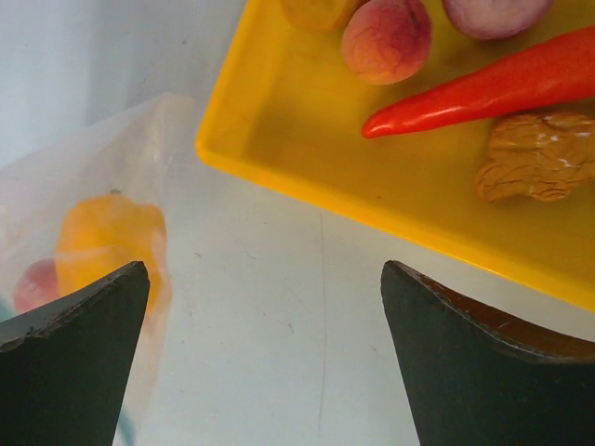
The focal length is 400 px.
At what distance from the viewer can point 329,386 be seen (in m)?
0.336

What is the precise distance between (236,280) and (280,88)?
179 millimetres

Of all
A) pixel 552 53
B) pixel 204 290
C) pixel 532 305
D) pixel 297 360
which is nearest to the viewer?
pixel 552 53

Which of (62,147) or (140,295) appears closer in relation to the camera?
(140,295)

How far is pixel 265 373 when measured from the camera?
350 millimetres

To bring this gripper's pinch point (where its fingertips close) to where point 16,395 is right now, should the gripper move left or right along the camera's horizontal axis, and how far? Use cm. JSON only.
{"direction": "left", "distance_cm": 3.8}

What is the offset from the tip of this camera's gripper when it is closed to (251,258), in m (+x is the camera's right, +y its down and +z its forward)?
(-0.030, 0.015, 0.212)

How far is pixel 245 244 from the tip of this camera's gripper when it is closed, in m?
0.217

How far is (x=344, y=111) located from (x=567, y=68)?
6.08 inches

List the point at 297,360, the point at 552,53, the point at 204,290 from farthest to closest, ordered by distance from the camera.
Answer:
the point at 204,290, the point at 297,360, the point at 552,53

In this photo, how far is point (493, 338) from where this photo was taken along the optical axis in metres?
0.082

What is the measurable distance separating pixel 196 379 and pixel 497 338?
338 mm

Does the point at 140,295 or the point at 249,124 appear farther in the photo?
the point at 249,124

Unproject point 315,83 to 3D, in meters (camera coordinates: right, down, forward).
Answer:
(0.015, -0.123, 0.355)

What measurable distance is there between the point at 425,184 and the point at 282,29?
18.4 cm

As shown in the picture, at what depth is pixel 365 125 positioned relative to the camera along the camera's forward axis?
32.3 centimetres

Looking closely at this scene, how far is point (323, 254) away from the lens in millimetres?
345

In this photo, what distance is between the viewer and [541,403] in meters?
0.067

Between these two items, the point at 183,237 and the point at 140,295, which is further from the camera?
the point at 183,237

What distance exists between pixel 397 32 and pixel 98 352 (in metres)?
0.272

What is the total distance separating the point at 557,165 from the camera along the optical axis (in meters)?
0.284

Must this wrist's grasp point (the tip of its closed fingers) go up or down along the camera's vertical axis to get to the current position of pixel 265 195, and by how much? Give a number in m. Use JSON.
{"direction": "up", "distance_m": 0.043}

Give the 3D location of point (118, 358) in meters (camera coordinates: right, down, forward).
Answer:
(-0.054, 0.041, 0.116)

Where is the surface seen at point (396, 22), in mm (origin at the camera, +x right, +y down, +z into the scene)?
(67, -138, 280)

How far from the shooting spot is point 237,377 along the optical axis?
0.356 metres

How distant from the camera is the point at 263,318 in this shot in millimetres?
354

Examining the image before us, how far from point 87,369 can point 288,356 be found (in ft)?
0.871
